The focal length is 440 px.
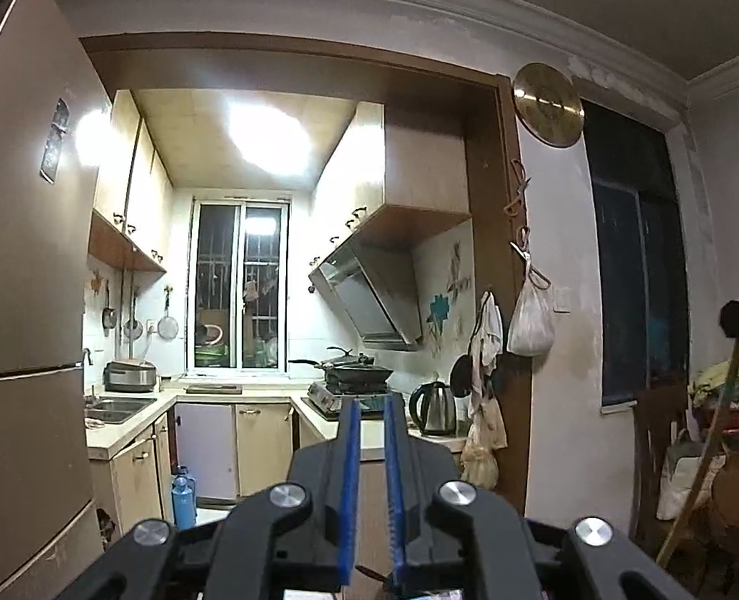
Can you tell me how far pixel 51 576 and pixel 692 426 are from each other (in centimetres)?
234.5

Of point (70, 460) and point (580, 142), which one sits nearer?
point (70, 460)

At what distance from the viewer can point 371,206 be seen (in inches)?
68.08

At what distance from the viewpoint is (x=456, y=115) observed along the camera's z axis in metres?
1.664

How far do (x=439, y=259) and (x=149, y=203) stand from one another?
1.727m

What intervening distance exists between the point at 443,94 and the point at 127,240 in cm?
167.4

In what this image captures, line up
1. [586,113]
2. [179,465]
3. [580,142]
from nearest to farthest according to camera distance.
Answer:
1. [580,142]
2. [586,113]
3. [179,465]

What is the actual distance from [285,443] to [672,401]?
7.399ft

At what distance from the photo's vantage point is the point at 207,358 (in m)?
3.227

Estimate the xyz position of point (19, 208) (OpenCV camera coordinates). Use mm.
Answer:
(-626, -165, 586)

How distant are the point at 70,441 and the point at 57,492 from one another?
0.440 feet

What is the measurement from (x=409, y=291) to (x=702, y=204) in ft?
5.541

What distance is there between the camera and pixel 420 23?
1376 mm

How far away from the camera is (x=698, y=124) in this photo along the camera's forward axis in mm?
1767

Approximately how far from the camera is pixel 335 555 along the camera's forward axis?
0.067 metres

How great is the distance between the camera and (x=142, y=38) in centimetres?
109.2

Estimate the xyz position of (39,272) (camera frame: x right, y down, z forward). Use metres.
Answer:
(-0.648, -0.055, 0.681)

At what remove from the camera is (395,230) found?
193.9 cm

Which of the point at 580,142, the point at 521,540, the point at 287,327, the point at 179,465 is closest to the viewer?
the point at 521,540

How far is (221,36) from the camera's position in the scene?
1.166 m

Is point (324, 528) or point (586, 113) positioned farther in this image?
point (586, 113)

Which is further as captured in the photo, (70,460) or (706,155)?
(706,155)

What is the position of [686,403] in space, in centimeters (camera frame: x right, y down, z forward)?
(143.8, 46.5, 156.7)
